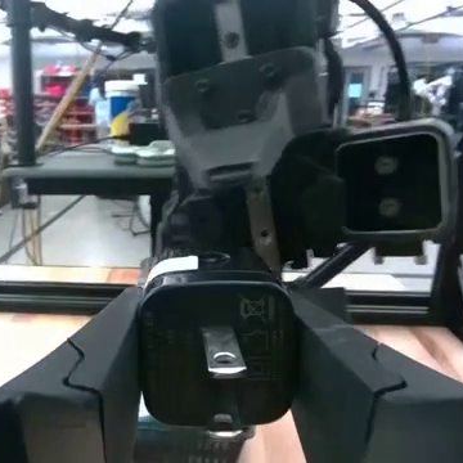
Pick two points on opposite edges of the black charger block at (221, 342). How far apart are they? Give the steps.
Real size ~ 3.2 cm
Edge pixels: (141, 346), (296, 339)
Apparent size = sqrt((296 - 141)**2 + (346 - 339)**2) = 155 px
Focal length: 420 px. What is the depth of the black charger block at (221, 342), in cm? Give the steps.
Depth = focal length * real size / apparent size = 420 * 3.2 / 155 = 8.7 cm
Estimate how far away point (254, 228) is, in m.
0.18
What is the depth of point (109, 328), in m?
0.08
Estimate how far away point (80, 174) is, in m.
0.94
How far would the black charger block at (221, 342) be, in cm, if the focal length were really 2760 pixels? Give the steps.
Depth = focal length * real size / apparent size = 2760 * 3.2 / 155 = 57.0 cm
